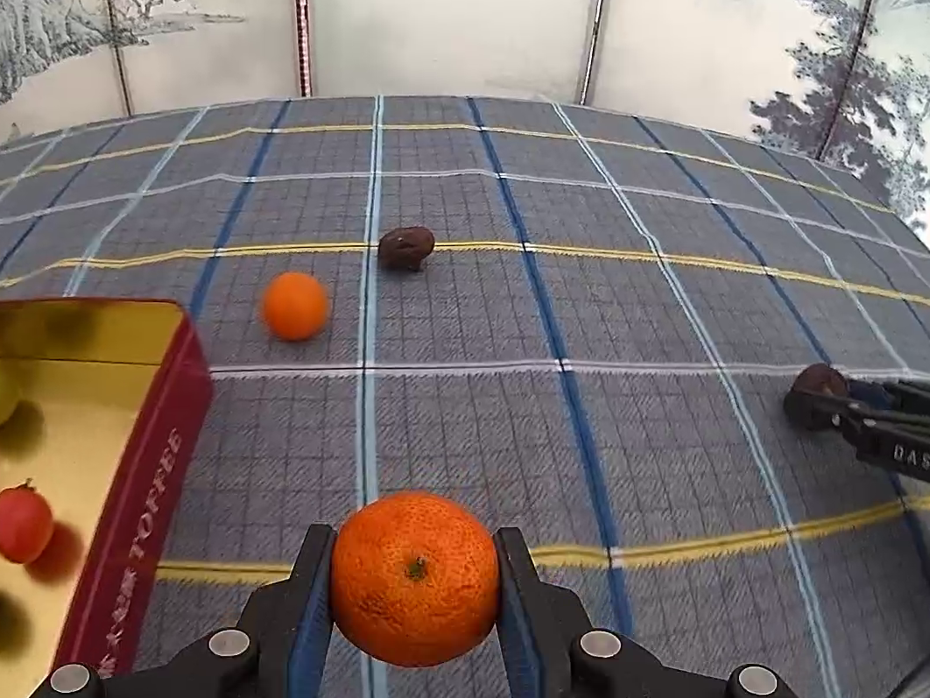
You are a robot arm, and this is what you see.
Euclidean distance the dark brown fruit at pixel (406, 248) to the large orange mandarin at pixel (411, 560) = 24.4 centimetres
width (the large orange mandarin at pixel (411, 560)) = 3.1 centimetres
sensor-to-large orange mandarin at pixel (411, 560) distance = 9.3 centimetres
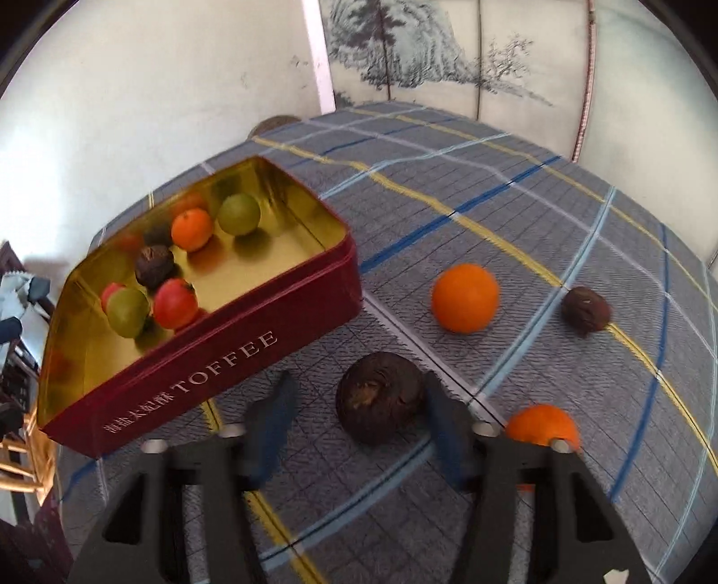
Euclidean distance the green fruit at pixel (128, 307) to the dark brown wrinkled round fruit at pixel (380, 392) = 17.4 centimetres
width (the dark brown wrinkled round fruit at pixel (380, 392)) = 3.8 centimetres
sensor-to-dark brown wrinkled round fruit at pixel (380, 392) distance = 10.2 centimetres
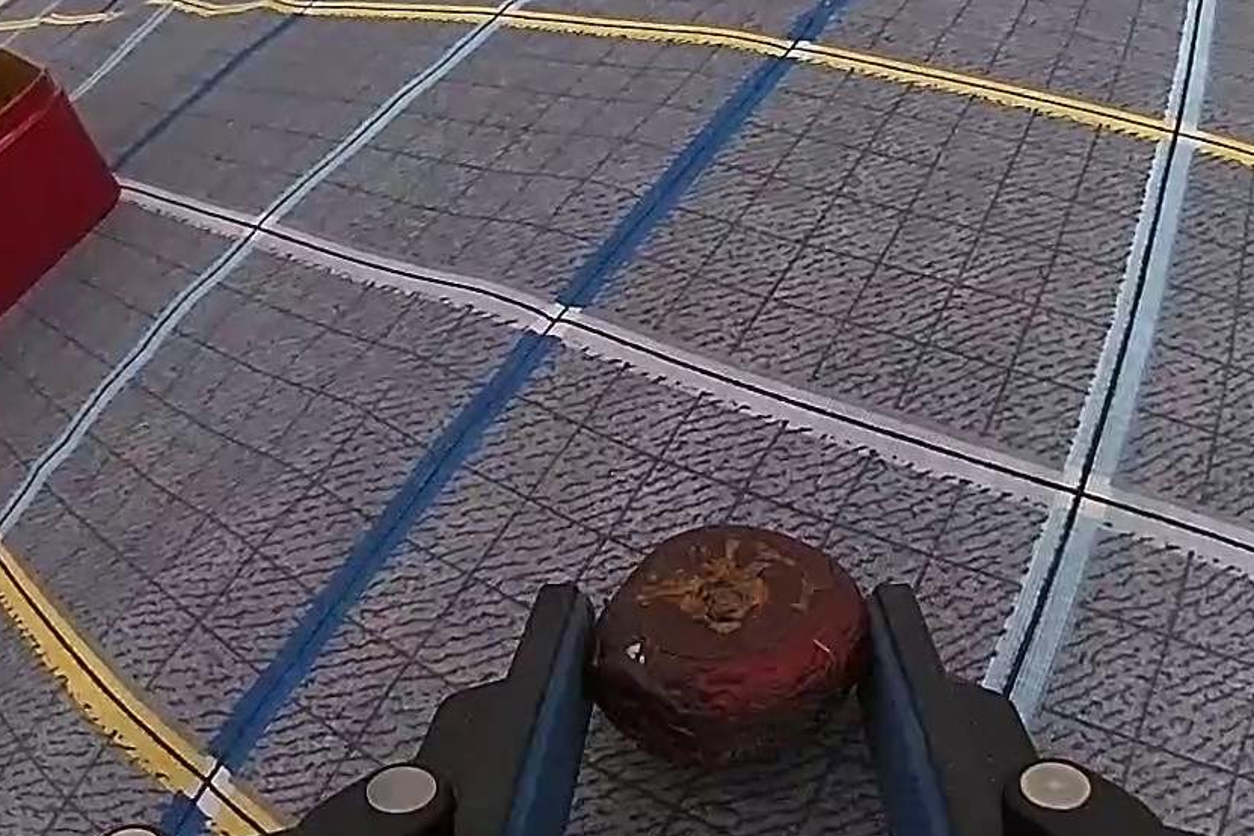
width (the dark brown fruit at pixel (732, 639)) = 2.9 centimetres
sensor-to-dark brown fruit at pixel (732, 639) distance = 10.2 centimetres
